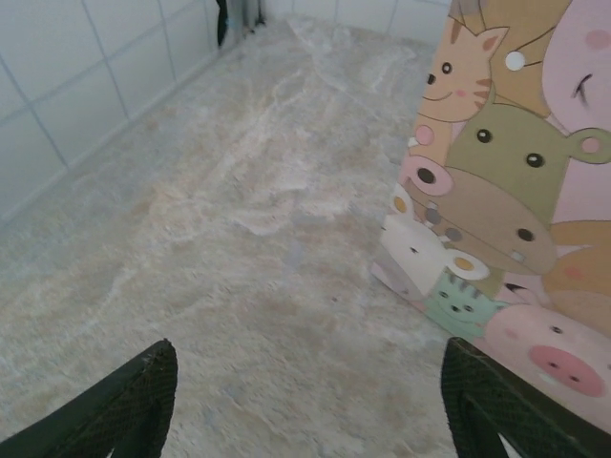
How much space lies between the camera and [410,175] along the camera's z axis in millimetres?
161

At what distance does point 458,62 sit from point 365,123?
21.6 cm

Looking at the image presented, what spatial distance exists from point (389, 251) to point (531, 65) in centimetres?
11.4

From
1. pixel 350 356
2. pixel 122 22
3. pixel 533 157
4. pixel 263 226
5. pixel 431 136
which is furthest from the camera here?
pixel 122 22

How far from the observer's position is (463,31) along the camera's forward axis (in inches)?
4.52

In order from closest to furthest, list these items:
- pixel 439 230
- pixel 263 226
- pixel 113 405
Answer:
pixel 113 405 < pixel 439 230 < pixel 263 226

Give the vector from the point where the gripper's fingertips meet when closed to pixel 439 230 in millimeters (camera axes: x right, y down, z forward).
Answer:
(59, -33, 72)

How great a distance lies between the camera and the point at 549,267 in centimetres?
14.0

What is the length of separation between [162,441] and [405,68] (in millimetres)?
412

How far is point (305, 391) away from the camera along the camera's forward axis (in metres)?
0.19

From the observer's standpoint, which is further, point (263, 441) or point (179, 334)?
point (179, 334)

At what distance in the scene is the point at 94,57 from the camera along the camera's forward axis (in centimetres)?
33.2

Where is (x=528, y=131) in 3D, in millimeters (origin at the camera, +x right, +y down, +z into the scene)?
(71, -32, 118)

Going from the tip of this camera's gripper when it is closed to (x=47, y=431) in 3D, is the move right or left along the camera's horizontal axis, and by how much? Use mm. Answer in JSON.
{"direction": "left", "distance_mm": 40}

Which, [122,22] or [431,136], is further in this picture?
[122,22]

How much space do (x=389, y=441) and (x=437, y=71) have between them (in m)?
0.16

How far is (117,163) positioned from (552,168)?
283mm

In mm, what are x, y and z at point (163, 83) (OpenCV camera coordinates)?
(-161, -168, 425)

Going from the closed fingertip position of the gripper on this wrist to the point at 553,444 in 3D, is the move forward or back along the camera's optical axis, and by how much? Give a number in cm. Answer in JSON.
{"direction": "back", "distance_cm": 4.1}

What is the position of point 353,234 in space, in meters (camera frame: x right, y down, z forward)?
(0.033, 0.002, 0.251)

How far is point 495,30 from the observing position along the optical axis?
4.29 inches

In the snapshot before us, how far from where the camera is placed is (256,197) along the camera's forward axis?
270 mm

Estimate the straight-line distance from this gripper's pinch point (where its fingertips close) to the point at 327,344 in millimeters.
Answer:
110

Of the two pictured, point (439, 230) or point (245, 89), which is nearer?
point (439, 230)

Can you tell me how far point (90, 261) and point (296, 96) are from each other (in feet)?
0.76

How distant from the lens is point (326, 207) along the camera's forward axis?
26.5 centimetres

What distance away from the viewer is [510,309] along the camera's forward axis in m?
0.16
